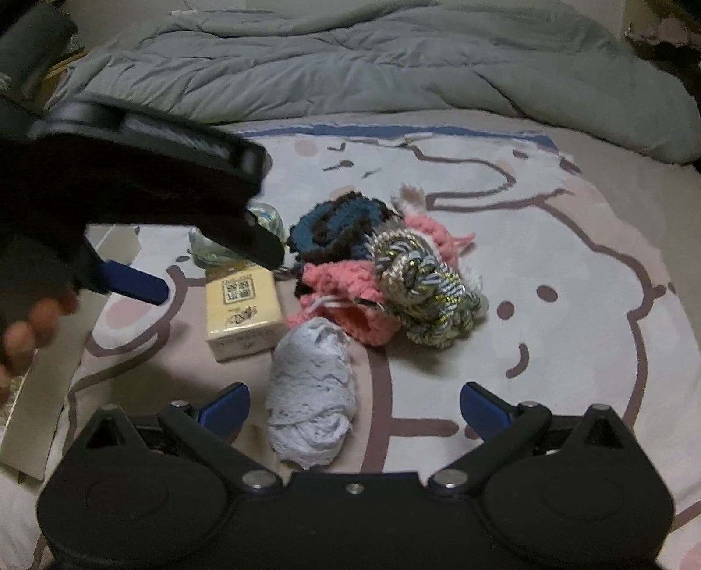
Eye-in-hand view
The camera sees the rumpled grey duvet at x=351, y=66 at a depth of 20.3 inches.
Looking through the camera, the point at x=247, y=162 is about 3.9 inches away.
Looking at the yellow tissue pack at x=243, y=311 and the point at x=622, y=244, what sits nearer the lens is the yellow tissue pack at x=243, y=311.
